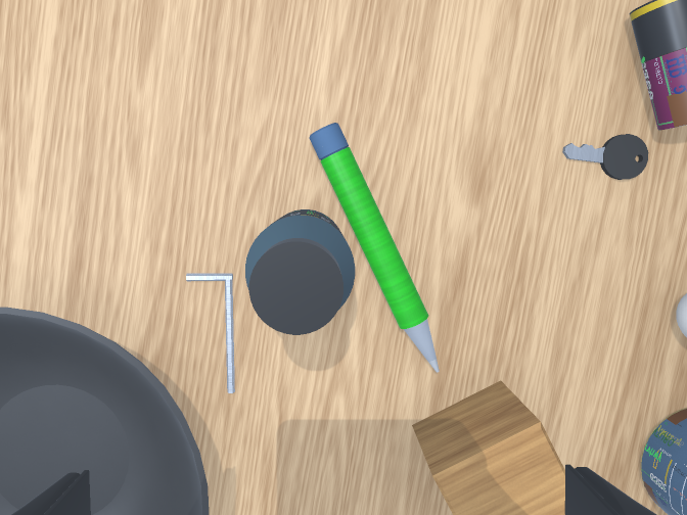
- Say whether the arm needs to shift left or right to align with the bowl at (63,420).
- Left.
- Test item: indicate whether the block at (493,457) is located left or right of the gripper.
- Right.
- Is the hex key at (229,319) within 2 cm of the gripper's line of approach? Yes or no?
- No.
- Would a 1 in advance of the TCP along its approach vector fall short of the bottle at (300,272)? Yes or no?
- Yes.
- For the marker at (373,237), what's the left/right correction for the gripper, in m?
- 0.025 m to the right.
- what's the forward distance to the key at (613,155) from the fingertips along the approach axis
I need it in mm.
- About 183 mm.
